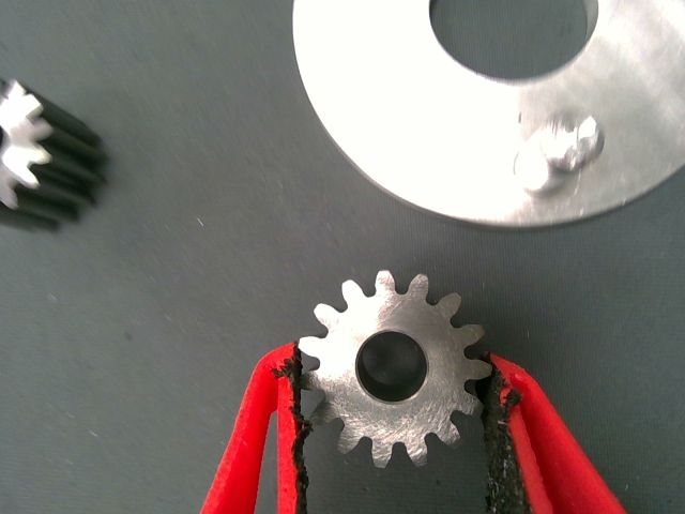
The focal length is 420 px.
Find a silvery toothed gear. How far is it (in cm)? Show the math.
Location: (386, 420)
Edge pixels: (375, 283), (417, 464)
Size in pixels = sqrt((417 - 375)^2 + (464 - 283)^2) = 186 px
Actual size ≈ 3.8 cm
Depth = focal length * actual size / size in pixels = 420 * 3.8 / 186 = 8.6 cm
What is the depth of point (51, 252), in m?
0.137
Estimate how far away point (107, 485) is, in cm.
12.6
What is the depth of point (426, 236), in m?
0.127
